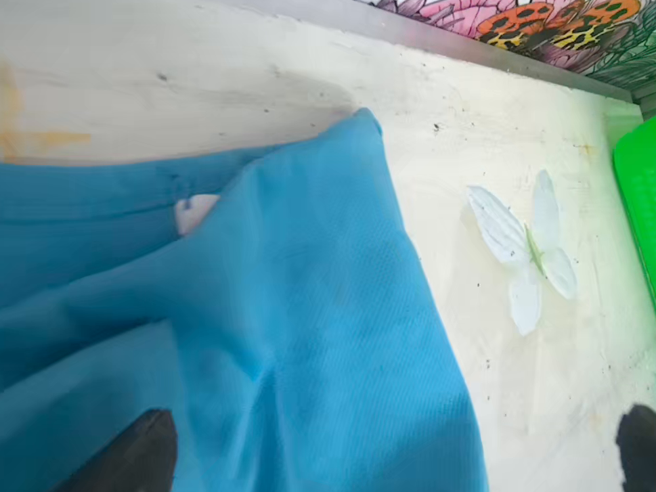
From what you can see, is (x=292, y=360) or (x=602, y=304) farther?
(x=602, y=304)

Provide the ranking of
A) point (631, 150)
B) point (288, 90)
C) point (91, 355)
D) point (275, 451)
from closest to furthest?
1. point (91, 355)
2. point (275, 451)
3. point (288, 90)
4. point (631, 150)

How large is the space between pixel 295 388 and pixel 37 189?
0.280 feet

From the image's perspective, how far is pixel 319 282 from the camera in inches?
6.17

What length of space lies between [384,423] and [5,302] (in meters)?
0.109

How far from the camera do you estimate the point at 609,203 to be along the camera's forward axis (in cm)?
35.6

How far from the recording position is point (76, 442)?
0.112 meters

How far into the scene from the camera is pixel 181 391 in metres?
0.124

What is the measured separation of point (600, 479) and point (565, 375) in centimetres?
6.1

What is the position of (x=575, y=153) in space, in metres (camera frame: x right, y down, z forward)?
(0.197, -0.068, 0.331)

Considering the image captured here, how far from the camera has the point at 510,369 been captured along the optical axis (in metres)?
0.233

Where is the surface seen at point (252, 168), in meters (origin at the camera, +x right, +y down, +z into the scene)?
(-0.022, -0.023, 0.143)

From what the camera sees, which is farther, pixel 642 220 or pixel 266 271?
pixel 642 220

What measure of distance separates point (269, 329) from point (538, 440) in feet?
0.559

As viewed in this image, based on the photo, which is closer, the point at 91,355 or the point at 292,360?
the point at 91,355

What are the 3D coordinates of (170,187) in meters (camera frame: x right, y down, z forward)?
(-0.045, -0.017, 0.142)

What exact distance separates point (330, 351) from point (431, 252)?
0.078 metres

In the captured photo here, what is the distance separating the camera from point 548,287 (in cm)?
27.0

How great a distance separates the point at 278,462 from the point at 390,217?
0.266 ft

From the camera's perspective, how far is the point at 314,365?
0.502ft

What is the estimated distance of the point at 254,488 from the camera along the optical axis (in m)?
0.138

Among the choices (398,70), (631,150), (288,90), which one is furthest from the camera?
(631,150)

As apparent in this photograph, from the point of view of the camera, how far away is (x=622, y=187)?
1.208 ft
